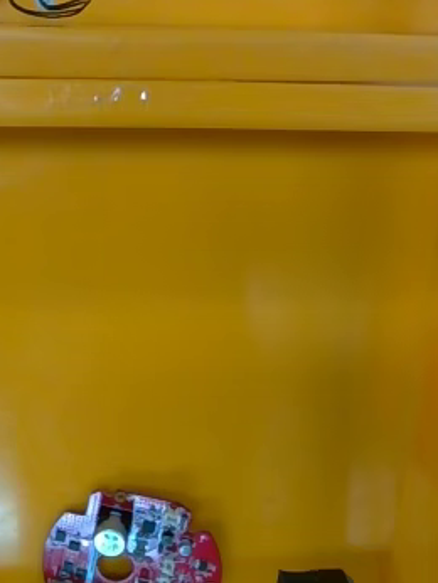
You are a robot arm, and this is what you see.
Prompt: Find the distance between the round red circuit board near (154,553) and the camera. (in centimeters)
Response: 33.0

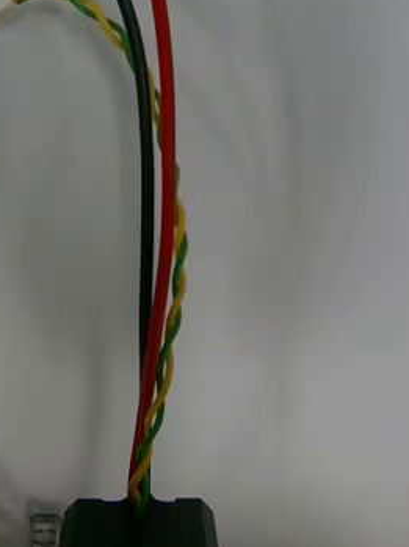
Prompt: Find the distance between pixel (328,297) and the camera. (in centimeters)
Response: 12.3

